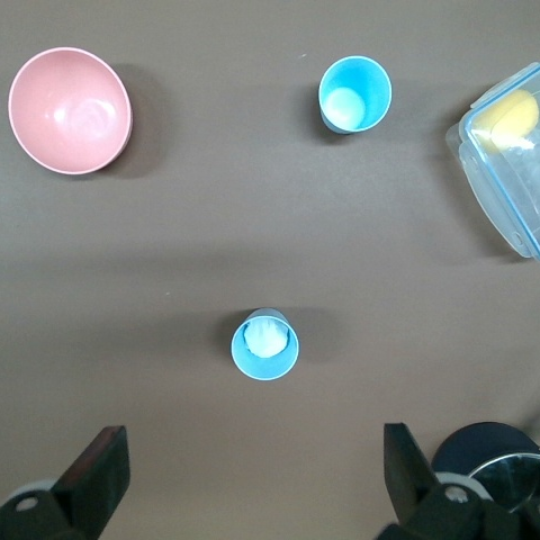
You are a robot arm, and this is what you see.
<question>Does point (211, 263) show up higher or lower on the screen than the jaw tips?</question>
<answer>Higher.</answer>
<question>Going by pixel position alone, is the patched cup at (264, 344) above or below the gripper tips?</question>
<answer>Above.</answer>
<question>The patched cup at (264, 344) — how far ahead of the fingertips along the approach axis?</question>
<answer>15.2 in forward.</answer>
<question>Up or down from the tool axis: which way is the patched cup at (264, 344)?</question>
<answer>Down.</answer>
